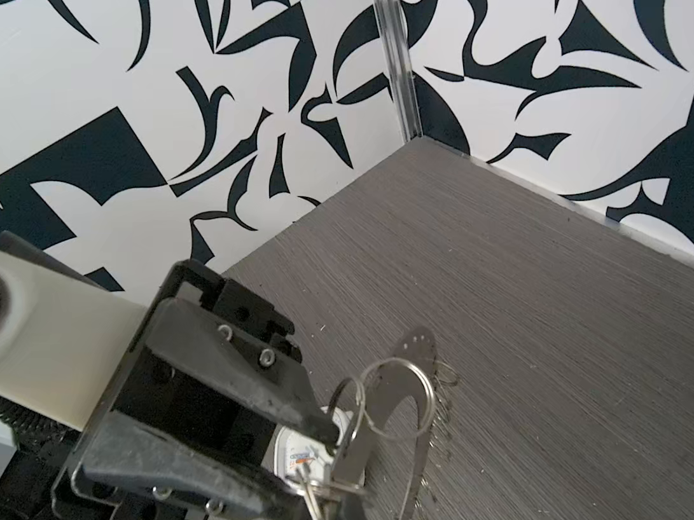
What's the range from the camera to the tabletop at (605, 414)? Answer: 42.5 cm
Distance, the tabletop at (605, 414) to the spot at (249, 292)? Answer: 40.1 cm
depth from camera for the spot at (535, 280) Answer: 55.5 cm
